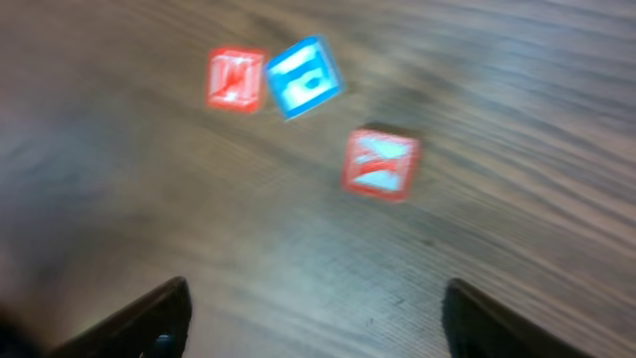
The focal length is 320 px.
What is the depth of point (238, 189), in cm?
21.0
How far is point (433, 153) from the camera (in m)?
0.168
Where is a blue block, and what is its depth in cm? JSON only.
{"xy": [302, 77], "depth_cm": 15.0}
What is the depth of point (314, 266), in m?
0.204
